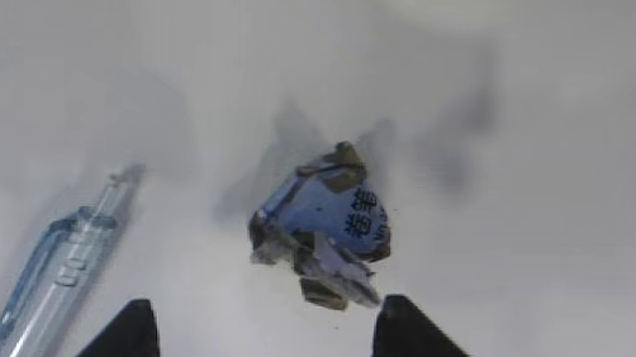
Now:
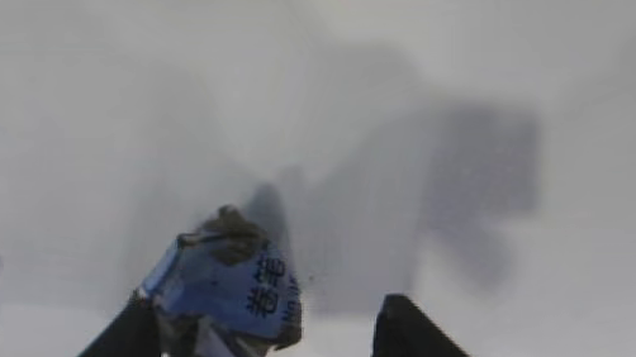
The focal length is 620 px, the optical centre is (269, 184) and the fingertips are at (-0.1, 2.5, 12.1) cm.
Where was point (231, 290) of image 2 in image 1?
[333, 215]
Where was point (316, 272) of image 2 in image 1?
[400, 205]
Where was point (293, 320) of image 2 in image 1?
[383, 240]
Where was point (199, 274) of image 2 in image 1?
[309, 200]
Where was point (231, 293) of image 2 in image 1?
[333, 217]
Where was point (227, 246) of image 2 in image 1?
[340, 174]
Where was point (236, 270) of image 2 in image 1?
[341, 197]
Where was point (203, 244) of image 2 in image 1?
[318, 174]
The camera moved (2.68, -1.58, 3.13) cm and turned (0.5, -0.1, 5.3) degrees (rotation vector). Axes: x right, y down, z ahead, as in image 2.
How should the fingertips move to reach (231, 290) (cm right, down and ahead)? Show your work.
In image 1: (333, 215)
Lens distortion: small
With the camera's turn undone = (333, 215) rotated by (-0.5, 0.1, -5.3) degrees = (337, 214)
Disparity in x = 337 - 231 = 106 px
Pixels from centre = 337 - 269 = 68 px
Depth = (focal length · move right - pixels from centre · move ahead) / disparity = (620 · 2.68 - 68 · 3.13) / 106 = (1661.6 - 212.84) / 106 = 1448.76 / 106 = 13.7 cm
Right of the camera = (x - centre x) · depth / focal length = (231 - 269) · 13.7 / 620 = -0.8 cm
Down from the camera = (y - centre y) · depth / focal length = (290 - 184) · 13.7 / 620 = 2.3 cm
From the fingertips = (right, down, depth) - fingertips = (-0.8, 2.3, 13.7) - (-0.1, 2.5, 12.1) = (-0.7, -0.2, 1.6) cm
Between the fingers? no
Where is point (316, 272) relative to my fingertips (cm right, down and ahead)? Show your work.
In image 1: (400, 205)
Lens distortion: small
With the camera's turn undone = (400, 205) rotated by (-0.5, 0.1, -5.3) degrees = (403, 198)
Disparity in x = 403 - 316 = 87 px
Pixels from centre = 403 - 269 = 134 px
Depth = (focal length · move right - pixels from centre · move ahead) / disparity = (620 · 2.68 - 134 · 3.13) / 87 = (1661.6 - 419.42) / 87 = 1242.18 / 87 = 14.3 cm
Right of the camera = (x - centre x) · depth / focal length = (316 - 269) · 14.3 / 620 = 1.1 cm
Down from the camera = (y - centre y) · depth / focal length = (272 - 184) · 14.3 / 620 = 2.0 cm
From the fingertips = (right, down, depth) - fingertips = (1.1, 2.0, 14.3) - (-0.1, 2.5, 12.1) = (1.2, -0.5, 2.2) cm
Between the fingers? no
